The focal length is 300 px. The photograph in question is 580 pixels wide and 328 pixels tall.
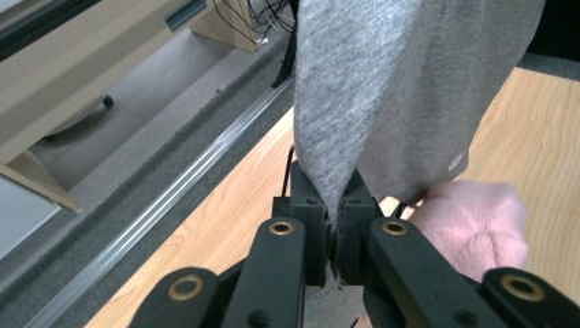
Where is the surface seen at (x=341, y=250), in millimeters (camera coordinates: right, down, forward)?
(14, 24, 82)

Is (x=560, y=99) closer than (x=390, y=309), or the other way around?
(x=390, y=309)

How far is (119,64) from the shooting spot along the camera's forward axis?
44.61 inches

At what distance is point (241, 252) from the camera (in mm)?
376

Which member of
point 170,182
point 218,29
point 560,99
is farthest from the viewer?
point 218,29

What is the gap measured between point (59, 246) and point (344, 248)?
4.730 feet

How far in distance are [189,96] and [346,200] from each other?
61.50 inches

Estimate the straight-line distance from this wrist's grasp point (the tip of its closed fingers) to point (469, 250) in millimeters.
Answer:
92

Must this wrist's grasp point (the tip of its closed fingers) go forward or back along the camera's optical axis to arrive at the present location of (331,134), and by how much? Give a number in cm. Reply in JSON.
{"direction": "back", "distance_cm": 3.0}

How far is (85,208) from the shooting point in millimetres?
1231

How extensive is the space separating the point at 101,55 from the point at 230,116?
53.7 cm

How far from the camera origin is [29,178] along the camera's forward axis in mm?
1075

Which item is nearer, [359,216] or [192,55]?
[359,216]

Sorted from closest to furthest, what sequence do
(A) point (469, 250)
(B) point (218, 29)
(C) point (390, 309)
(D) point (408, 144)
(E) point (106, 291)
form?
(C) point (390, 309), (A) point (469, 250), (D) point (408, 144), (E) point (106, 291), (B) point (218, 29)

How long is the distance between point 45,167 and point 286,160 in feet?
4.998

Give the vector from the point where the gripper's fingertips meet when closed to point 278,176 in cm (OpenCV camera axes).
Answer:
(-2.7, 1.1, 31.5)

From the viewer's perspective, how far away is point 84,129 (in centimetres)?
152.5

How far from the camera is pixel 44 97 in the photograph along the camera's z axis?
3.264 feet

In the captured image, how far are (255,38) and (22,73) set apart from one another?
1008 mm

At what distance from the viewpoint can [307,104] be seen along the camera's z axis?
8.2 centimetres

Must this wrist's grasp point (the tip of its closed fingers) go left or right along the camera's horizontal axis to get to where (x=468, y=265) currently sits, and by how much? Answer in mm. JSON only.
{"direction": "right", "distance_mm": 77}

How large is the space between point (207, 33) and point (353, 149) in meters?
1.928

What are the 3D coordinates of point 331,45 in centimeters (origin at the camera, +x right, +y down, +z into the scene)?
(1.0, -3.0, 7.6)

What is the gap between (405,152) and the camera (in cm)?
17.1

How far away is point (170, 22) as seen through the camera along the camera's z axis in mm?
1217

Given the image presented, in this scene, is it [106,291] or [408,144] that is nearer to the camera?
[408,144]

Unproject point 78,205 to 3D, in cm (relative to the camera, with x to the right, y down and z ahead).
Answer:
(-89.3, 17.6, 124.1)
